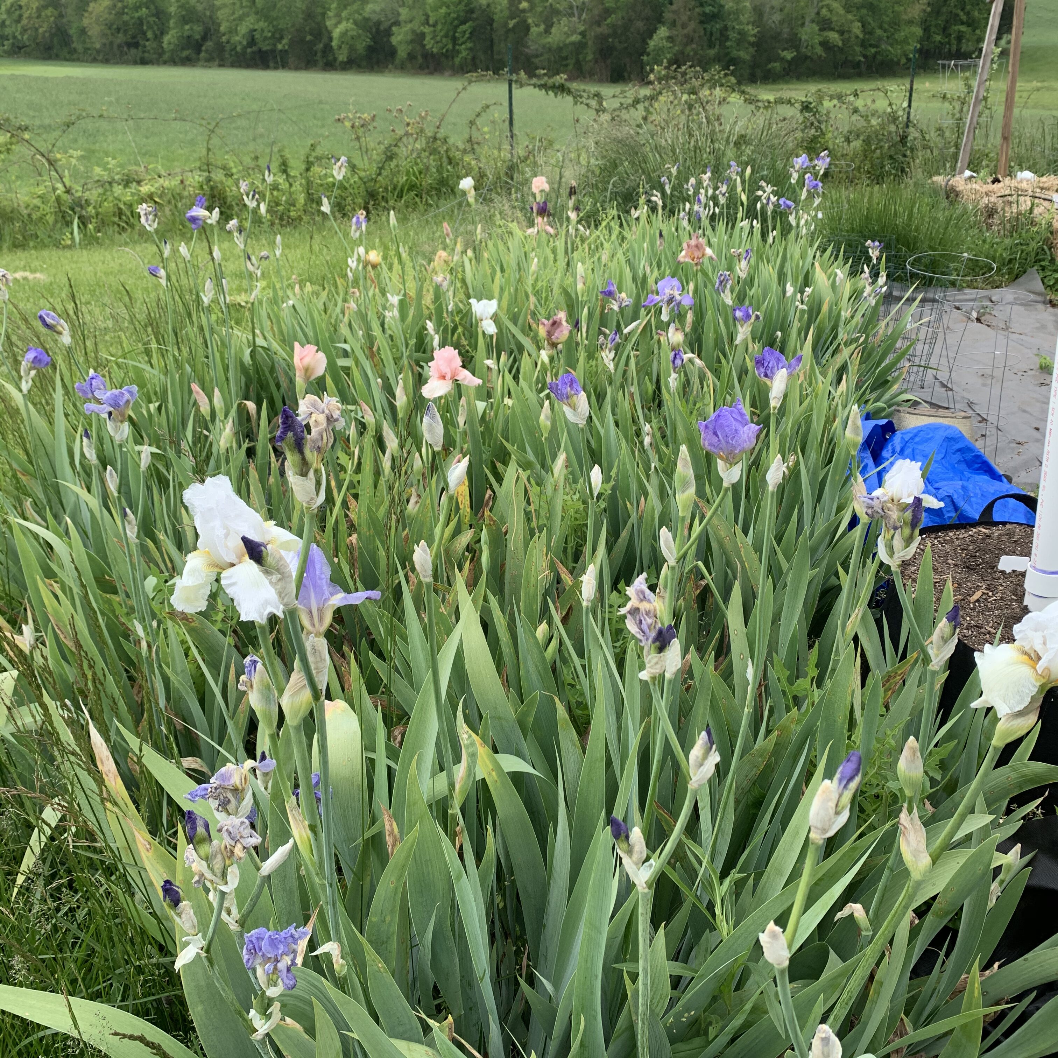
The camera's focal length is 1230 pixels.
Who is nearer to the camera, the wilted iris bloom seen at column 322, row 592 or the flower stem seen at column 439, row 700? Weighing the wilted iris bloom seen at column 322, row 592 against the flower stem seen at column 439, row 700 for camera distance, the nearer is the wilted iris bloom.
Can you tell me whether the iris bud seen at column 910, row 769 or the spot at pixel column 976, row 871 is closer to the camera? In the comparison between the iris bud seen at column 910, row 769 and the spot at pixel column 976, row 871, the closer to the camera is the iris bud seen at column 910, row 769.
Compute the depth of the spot at pixel column 880, row 740 in camera coordinates. I need it in meters. The range from the camera to the spot at pixel column 880, row 740 is 1.77 m.
